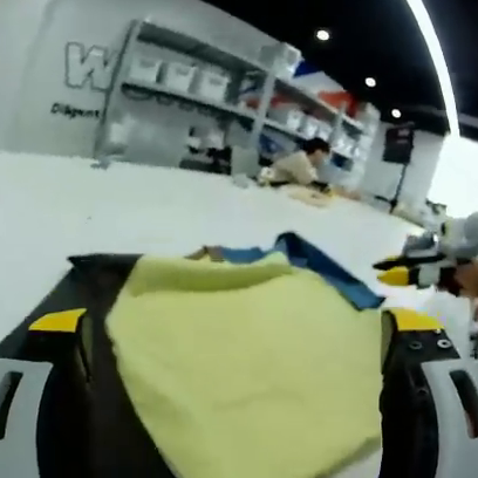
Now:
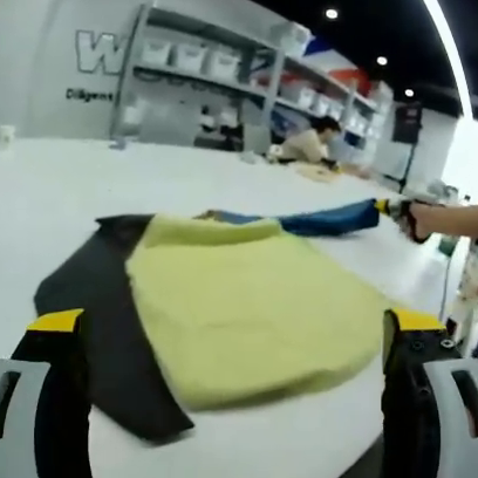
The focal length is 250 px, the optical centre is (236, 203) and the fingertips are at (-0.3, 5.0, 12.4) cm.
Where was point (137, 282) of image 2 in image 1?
[123, 348]
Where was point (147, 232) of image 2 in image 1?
[131, 277]
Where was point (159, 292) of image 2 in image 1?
[152, 359]
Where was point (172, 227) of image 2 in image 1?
[163, 270]
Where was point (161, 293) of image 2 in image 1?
[153, 361]
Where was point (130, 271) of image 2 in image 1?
[113, 332]
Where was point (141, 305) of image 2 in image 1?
[130, 381]
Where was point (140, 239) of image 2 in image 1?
[123, 286]
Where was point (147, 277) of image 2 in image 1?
[134, 337]
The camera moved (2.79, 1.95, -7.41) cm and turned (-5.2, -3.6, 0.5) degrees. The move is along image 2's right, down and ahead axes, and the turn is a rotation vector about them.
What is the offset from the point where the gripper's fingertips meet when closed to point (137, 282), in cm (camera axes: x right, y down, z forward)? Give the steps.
Same point in image 1: (123, 348)
Lens distortion: too large to triangulate
Depth ≈ 26.6 cm
Right of the camera ≈ -11.5 cm
Down from the camera ≈ 9.4 cm
From the fingertips = (right, down, depth) − fingertips = (-11.5, 9.4, 26.6) − (-0.3, 5.0, 12.4) = (-11.2, 4.4, 14.2) cm
Between the fingers? no
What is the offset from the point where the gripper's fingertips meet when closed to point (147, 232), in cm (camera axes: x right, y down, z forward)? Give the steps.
Same point in image 1: (131, 277)
Lens distortion: too large to triangulate
Depth ≈ 35.5 cm
Right of the camera ≈ -13.3 cm
Down from the camera ≈ 4.4 cm
From the fingertips = (right, down, depth) − fingertips = (-13.3, 4.4, 35.5) − (-0.3, 5.0, 12.4) = (-13.0, -0.6, 23.1) cm
Between the fingers? no
